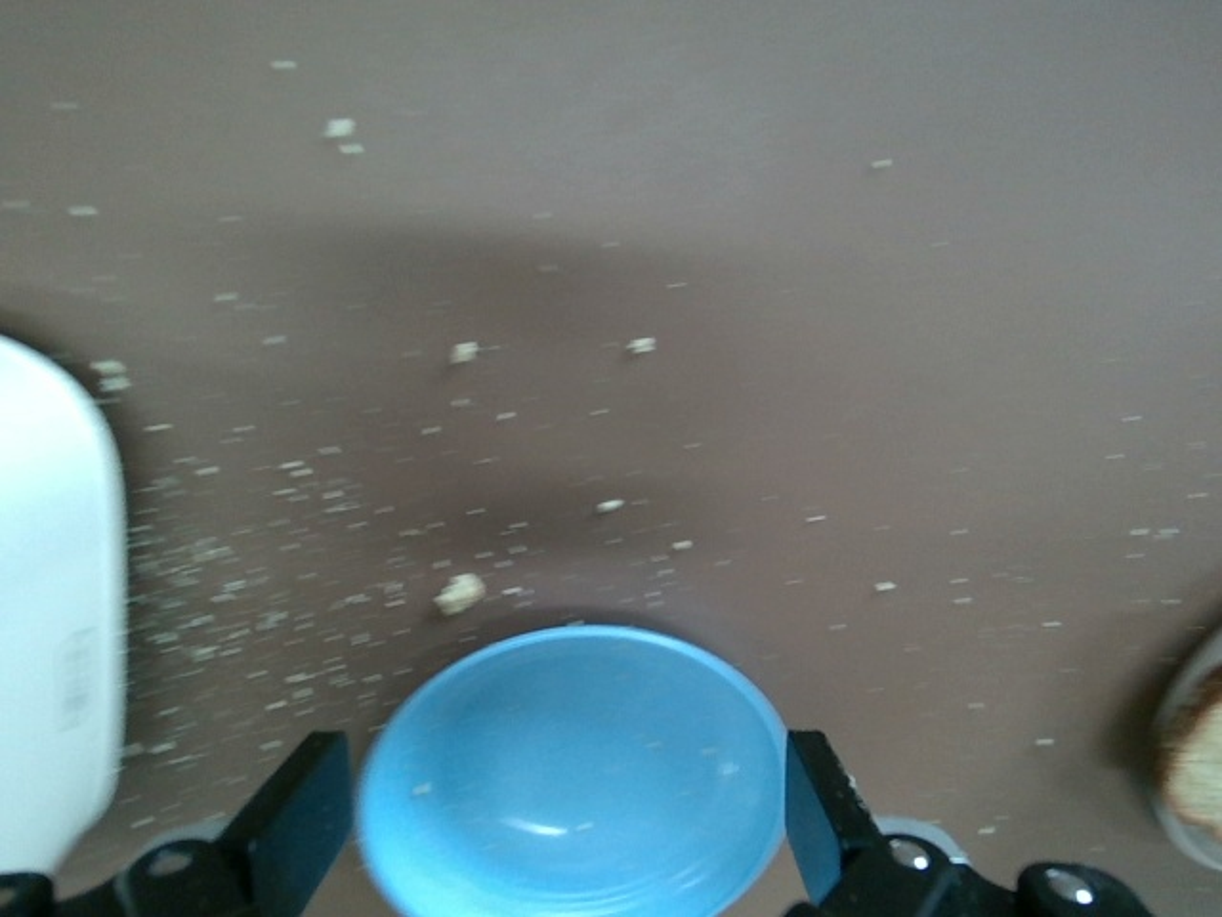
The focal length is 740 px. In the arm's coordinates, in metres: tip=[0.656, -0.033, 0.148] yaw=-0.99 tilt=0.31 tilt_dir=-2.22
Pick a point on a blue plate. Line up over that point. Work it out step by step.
Blue plate: at (583, 772)
Going straight down, the gripper lands at: (550, 478)
Error right in the picture ≈ 0.008 m
Error up in the picture ≈ -0.150 m
Picture right, in the arm's axes = (cos(yaw), sin(yaw)) = (cos(-0.99), sin(-0.99)) = (0.549, -0.836)
Picture up, in the arm's axes = (-sin(yaw), cos(yaw)) = (0.836, 0.549)
Move = error right × picture right + error up × picture up = 0.008 × (0.549, -0.836) + (-0.150) × (0.836, 0.549) = (-0.121, -0.089) m
Goal = tip + move = (0.656, -0.033) + (-0.121, -0.089) = (0.535, -0.122) m
Distance to move = √((-0.121)² + (-0.089)²) = 0.150 m
Lined up before moving (within 0.02 m)? 0.150 ≥ 0.02, so no
